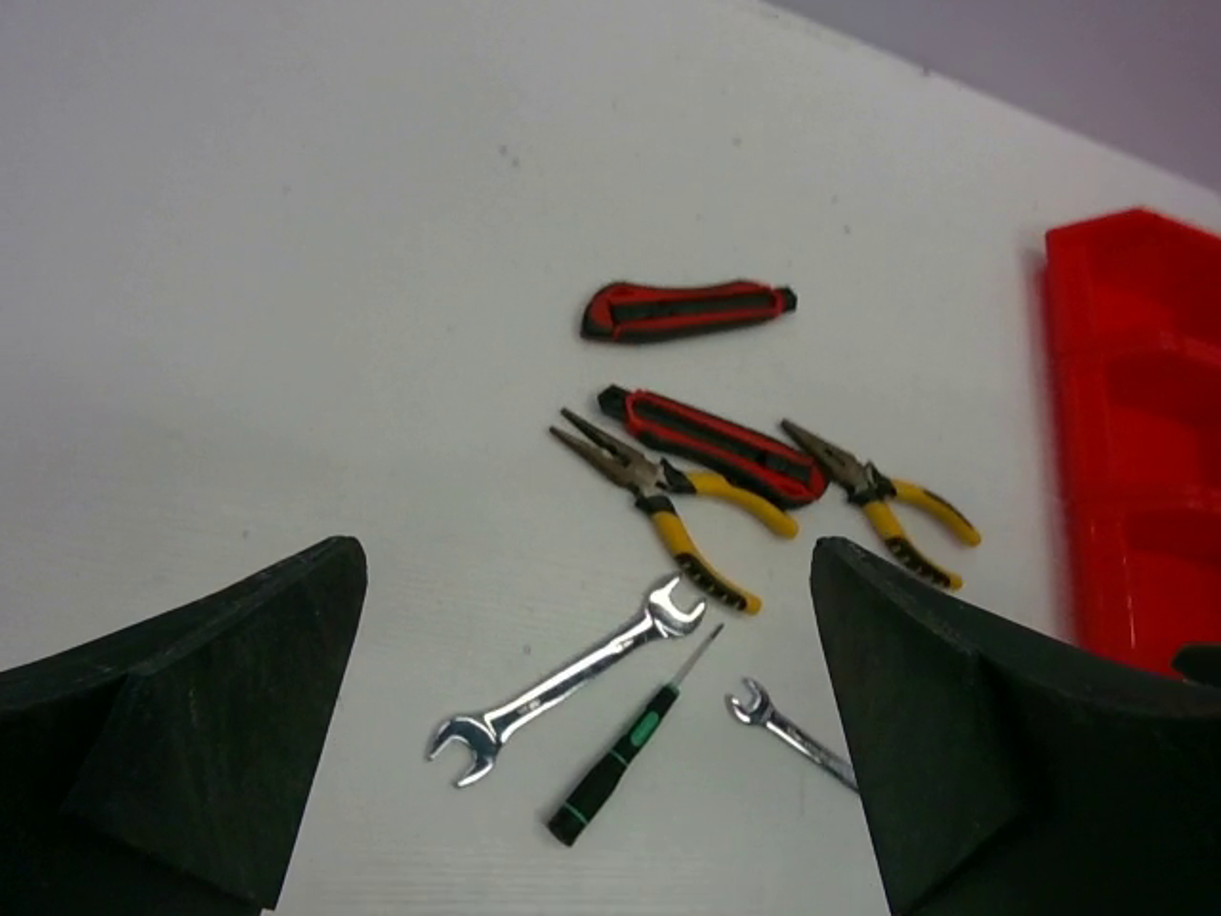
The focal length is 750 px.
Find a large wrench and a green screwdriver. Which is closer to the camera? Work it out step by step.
Large wrench: pixel (659, 619), depth: about 42.1 cm
Green screwdriver: pixel (586, 800), depth: about 37.1 cm
Compare the depths: 37.1 < 42.1
Closer: green screwdriver
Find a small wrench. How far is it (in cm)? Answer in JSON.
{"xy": [756, 710], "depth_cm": 42.5}
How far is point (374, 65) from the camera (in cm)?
46.9
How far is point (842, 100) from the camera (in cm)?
61.2
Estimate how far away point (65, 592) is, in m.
0.333
